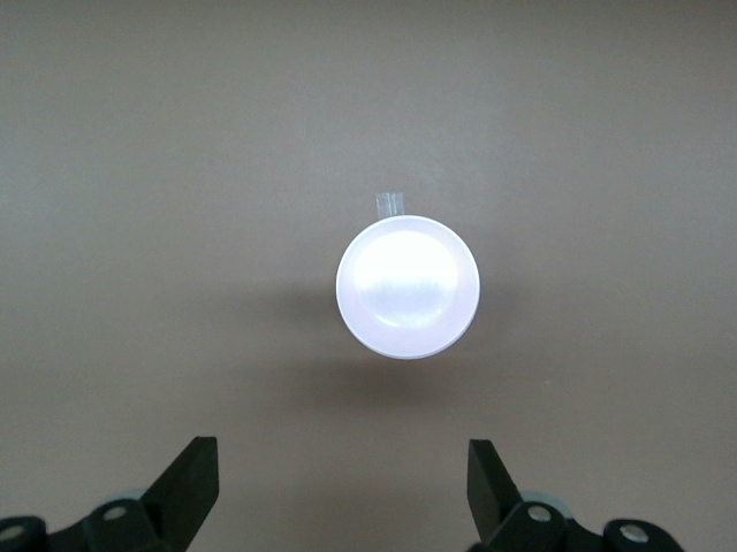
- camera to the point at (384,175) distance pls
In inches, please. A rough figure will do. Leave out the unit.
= 16
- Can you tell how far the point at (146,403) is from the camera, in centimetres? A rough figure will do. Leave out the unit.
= 43
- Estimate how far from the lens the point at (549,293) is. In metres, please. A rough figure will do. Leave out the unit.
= 0.41
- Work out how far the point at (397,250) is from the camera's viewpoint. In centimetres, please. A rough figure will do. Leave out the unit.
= 40
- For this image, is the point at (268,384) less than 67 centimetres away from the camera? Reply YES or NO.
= YES.
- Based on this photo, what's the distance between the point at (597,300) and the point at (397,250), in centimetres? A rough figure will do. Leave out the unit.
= 19
